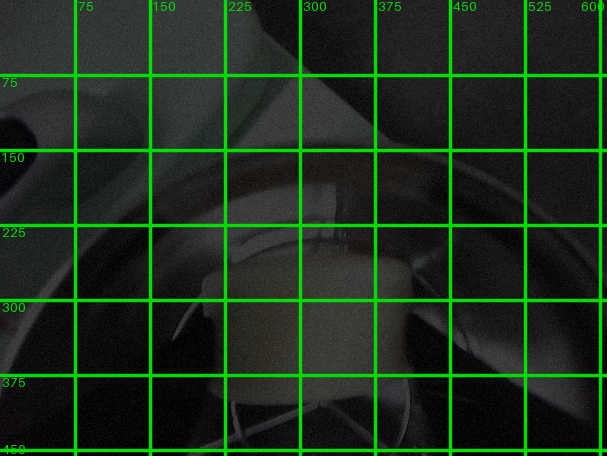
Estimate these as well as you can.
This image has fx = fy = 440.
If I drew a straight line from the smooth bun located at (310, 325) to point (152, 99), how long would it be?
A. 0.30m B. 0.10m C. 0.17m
B
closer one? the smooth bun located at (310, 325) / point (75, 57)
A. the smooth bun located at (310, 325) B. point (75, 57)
A
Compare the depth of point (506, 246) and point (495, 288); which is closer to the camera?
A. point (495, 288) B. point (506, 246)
B
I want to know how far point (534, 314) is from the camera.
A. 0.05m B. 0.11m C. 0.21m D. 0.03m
B
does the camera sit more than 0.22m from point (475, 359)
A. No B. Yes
A
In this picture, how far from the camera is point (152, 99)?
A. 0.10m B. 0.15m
B
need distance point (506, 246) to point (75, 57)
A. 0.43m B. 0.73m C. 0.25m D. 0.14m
D
